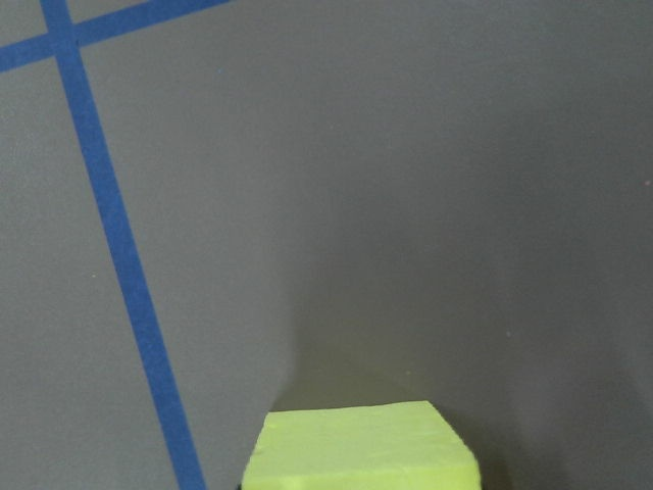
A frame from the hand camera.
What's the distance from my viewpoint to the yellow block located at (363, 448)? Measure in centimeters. 13.4 centimeters or so.
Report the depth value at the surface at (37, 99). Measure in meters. The camera is 0.188 meters from the surface at (37, 99).
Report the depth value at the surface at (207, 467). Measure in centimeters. About 18.3 centimeters from the camera.
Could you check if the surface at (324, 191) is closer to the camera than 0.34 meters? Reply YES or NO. YES
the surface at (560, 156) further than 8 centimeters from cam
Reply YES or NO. YES
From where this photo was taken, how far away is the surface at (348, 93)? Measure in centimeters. I'd say 18.8 centimeters.
